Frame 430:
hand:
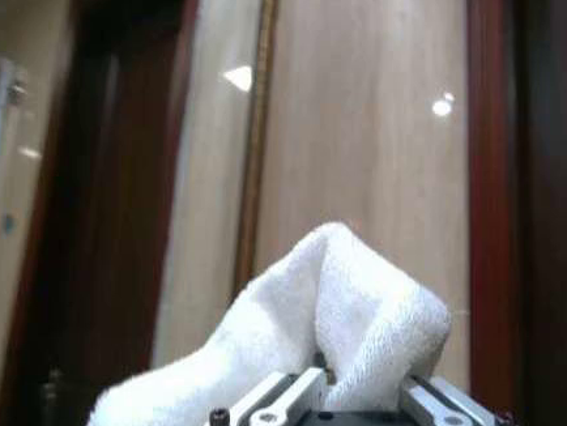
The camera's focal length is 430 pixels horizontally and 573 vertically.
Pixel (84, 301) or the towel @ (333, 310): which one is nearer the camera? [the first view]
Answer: The towel @ (333, 310).
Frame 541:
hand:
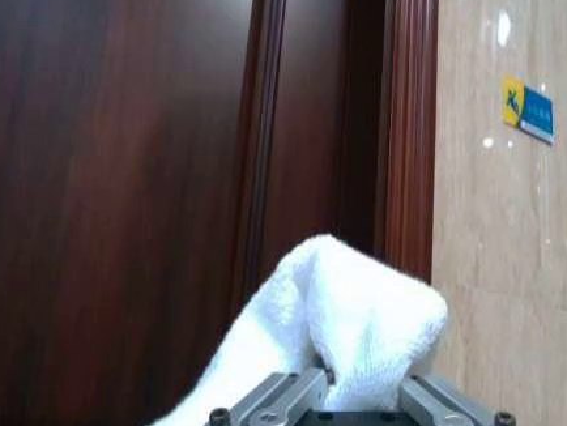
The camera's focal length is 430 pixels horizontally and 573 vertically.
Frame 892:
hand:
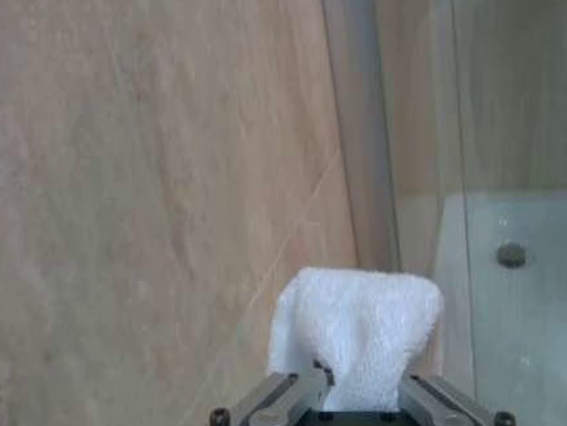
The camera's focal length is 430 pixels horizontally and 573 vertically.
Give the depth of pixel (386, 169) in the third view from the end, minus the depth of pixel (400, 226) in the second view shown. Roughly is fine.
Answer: 11 inches.
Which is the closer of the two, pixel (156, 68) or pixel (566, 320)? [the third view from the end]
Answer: Pixel (566, 320).
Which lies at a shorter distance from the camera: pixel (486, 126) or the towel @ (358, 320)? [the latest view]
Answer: The towel @ (358, 320).
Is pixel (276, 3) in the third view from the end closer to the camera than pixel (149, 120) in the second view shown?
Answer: No.
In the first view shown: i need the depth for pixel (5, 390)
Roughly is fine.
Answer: About 59 inches.
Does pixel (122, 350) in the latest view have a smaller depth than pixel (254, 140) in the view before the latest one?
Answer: Yes.
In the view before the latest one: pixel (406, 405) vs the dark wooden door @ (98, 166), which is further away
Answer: The dark wooden door @ (98, 166).
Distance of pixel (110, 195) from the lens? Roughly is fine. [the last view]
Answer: About 7 inches.
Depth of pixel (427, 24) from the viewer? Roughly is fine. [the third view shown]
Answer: About 15 inches.
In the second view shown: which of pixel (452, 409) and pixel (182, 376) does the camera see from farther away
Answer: Pixel (182, 376).
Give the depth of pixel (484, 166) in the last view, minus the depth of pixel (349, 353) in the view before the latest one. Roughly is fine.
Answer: 10 inches.
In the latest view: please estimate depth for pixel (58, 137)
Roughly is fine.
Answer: About 6 inches.
